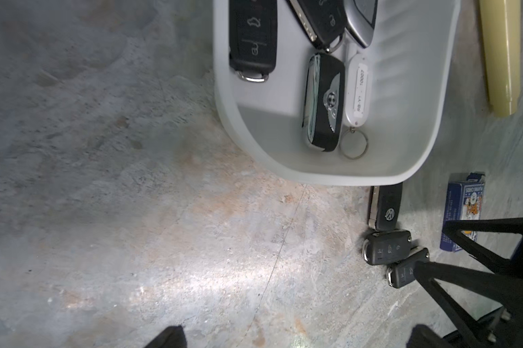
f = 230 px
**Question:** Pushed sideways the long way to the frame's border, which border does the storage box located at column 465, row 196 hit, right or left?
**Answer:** Left

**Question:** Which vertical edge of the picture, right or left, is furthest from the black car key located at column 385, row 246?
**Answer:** Left

